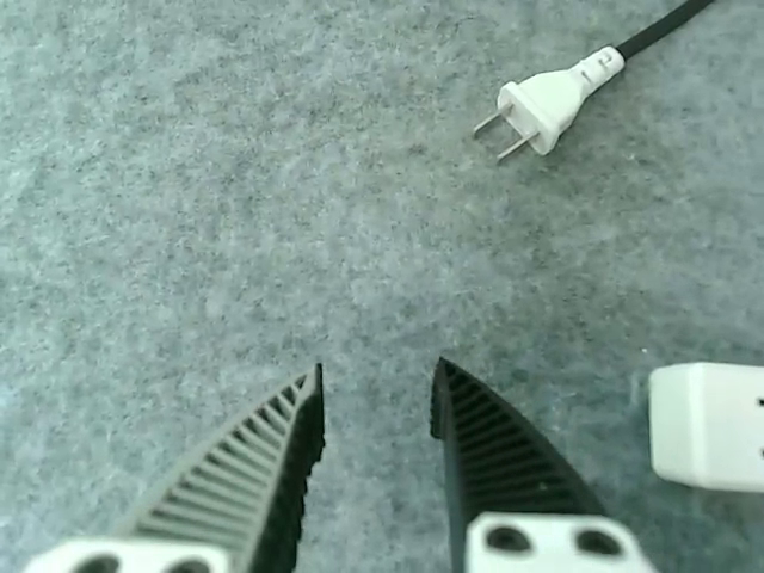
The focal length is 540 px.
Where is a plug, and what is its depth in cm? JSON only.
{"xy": [540, 106], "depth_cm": 16.5}
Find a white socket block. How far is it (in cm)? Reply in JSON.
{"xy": [707, 406], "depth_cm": 12.9}
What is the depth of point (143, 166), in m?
0.19
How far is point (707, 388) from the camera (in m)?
0.13
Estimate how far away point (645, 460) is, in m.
0.15
